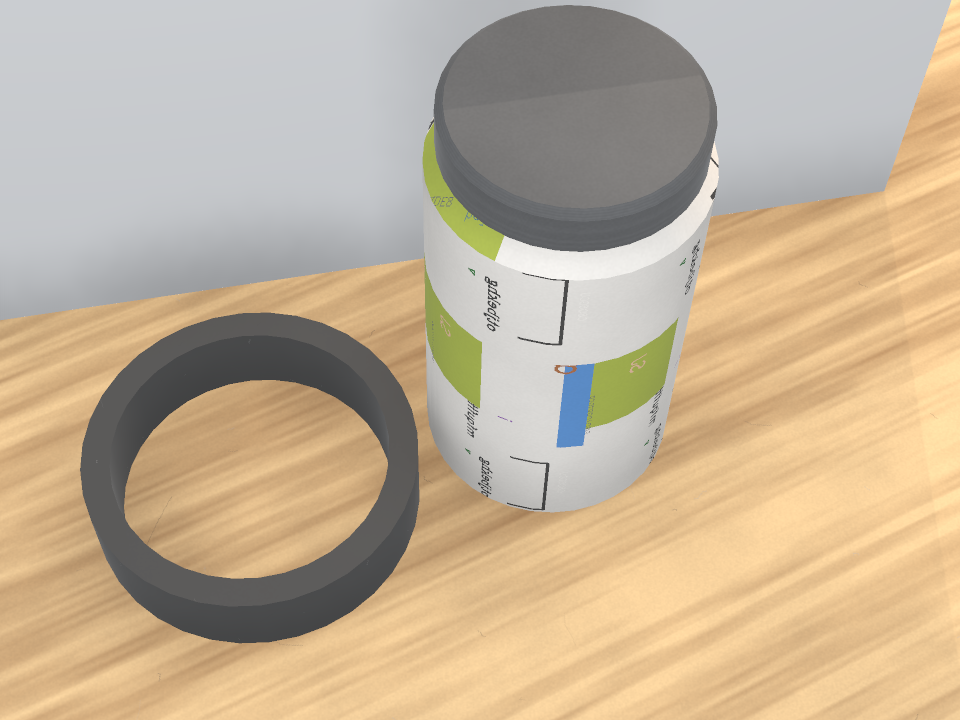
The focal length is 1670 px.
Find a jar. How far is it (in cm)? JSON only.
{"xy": [562, 250], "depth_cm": 36.9}
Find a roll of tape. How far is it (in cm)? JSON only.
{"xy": [215, 367], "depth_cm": 48.6}
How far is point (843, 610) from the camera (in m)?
0.460
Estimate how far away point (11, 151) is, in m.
0.446
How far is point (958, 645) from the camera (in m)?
0.455
